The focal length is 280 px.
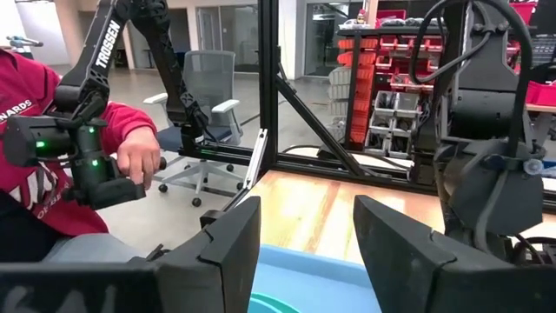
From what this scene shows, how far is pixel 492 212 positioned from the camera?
0.23 metres

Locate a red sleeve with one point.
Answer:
(124, 121)

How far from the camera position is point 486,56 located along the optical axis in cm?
29.8

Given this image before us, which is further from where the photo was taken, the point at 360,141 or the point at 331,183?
the point at 360,141

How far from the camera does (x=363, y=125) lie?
248.6 centimetres

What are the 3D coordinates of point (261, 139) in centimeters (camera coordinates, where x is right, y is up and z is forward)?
(-4.3, 4.5, 67.9)

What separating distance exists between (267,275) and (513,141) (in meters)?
0.33

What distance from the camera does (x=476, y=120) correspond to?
0.919 ft

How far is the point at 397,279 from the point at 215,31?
5723 millimetres

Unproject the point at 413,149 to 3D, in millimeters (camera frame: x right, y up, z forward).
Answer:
(289, 18, 599)

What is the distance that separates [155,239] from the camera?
1.70m

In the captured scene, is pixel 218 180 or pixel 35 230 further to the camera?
pixel 218 180

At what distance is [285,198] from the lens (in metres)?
0.59

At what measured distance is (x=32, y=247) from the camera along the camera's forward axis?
2.104 ft

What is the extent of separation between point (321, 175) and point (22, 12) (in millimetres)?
6174

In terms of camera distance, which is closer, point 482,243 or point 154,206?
point 482,243

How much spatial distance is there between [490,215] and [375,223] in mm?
210

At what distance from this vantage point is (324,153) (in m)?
0.75
